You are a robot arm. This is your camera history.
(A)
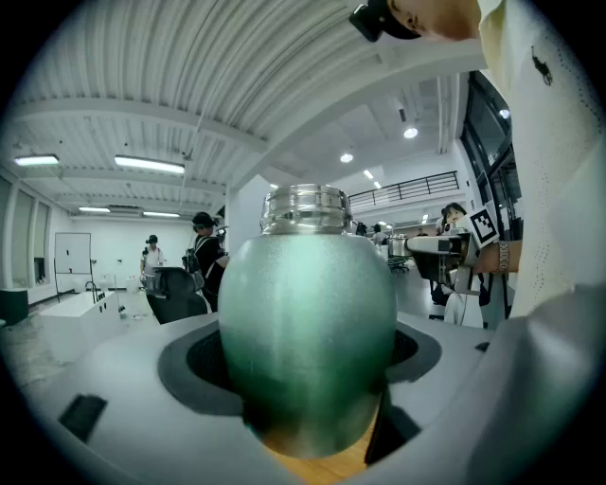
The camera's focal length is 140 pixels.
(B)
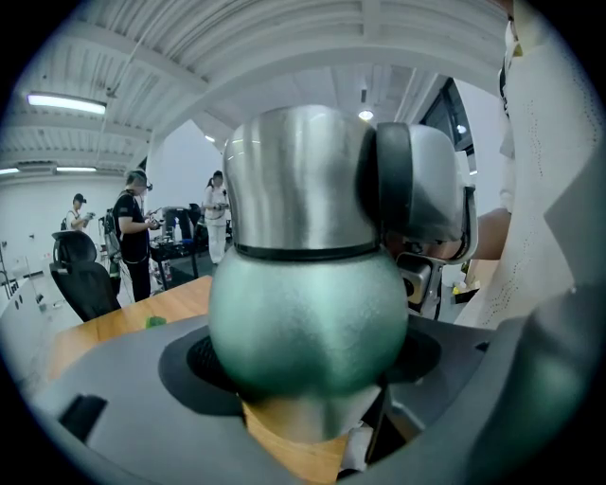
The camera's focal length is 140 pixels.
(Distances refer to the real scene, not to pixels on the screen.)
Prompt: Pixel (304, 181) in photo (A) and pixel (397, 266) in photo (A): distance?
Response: 448 cm

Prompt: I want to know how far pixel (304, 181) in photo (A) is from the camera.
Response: 509 cm

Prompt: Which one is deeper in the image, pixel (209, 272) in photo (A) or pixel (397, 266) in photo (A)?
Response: Pixel (397, 266) in photo (A)

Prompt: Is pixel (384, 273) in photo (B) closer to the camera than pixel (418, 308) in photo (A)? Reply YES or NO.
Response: YES

